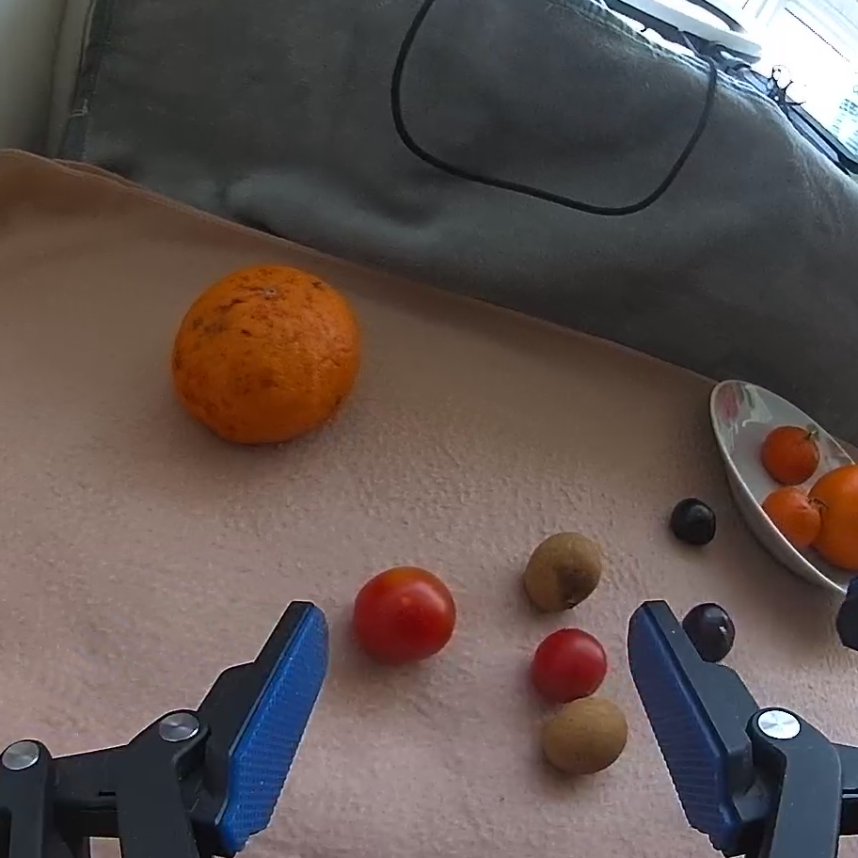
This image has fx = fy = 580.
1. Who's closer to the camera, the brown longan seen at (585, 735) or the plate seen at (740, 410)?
The brown longan.
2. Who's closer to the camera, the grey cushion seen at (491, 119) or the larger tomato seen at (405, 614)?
The larger tomato.
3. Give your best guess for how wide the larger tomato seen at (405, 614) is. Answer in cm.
3.2 cm.
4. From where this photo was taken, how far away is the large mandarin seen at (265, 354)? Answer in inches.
7.0 in.
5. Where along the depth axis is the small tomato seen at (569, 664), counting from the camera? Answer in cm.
17.8 cm.
